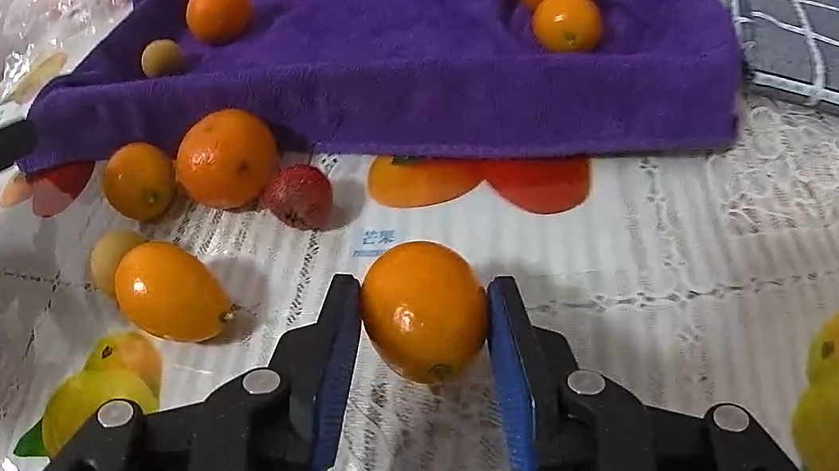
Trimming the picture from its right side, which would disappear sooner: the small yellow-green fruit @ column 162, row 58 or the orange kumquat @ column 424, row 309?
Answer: the orange kumquat
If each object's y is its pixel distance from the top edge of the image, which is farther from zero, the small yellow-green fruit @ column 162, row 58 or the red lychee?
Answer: the red lychee
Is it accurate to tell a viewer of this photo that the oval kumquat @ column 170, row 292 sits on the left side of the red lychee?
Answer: yes
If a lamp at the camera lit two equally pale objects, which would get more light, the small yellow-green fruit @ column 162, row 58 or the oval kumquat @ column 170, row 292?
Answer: the oval kumquat
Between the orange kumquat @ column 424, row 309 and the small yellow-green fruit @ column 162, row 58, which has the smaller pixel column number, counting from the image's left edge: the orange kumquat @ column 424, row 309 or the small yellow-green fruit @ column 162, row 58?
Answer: the small yellow-green fruit
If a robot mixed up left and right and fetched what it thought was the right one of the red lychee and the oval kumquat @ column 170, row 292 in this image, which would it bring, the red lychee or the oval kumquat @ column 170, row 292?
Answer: the oval kumquat
